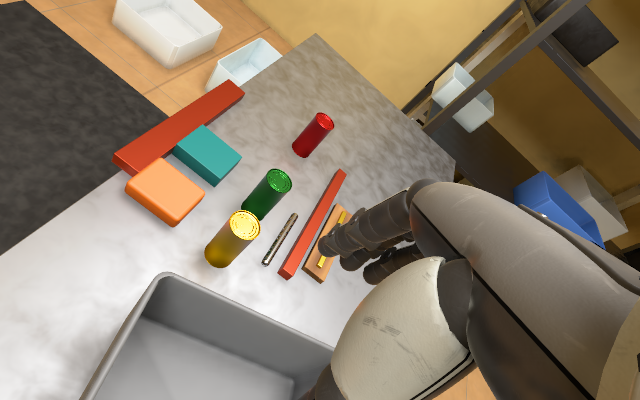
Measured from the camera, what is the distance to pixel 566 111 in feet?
8.664

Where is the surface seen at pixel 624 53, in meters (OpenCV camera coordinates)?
(1.941, -0.934, 2.335)

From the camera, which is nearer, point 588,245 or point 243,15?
point 588,245

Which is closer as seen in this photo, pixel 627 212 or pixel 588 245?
pixel 588 245

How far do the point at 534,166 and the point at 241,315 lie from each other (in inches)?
120.76

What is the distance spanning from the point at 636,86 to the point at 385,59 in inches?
65.83

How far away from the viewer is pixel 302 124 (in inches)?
45.66

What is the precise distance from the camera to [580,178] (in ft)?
8.499

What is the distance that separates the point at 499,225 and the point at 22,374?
64.6 centimetres

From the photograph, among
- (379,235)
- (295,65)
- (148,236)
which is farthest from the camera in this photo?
(295,65)

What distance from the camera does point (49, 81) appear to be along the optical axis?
63.63 inches

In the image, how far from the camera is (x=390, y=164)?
1341 millimetres

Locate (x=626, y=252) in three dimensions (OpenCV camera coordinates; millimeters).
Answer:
(2432, 417, 2908)

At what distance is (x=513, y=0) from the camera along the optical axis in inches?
93.24

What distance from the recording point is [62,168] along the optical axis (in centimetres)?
145.1

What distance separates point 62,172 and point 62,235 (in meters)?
1.033

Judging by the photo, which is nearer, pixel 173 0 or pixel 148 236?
pixel 148 236

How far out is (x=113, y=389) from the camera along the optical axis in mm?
532

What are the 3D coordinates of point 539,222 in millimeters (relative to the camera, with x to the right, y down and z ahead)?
(46, 5, 77)

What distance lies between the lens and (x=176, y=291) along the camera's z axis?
51.9cm

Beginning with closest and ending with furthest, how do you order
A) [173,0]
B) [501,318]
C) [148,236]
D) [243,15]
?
[501,318]
[148,236]
[173,0]
[243,15]

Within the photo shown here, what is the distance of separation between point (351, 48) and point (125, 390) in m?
2.829

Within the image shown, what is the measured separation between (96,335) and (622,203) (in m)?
3.437
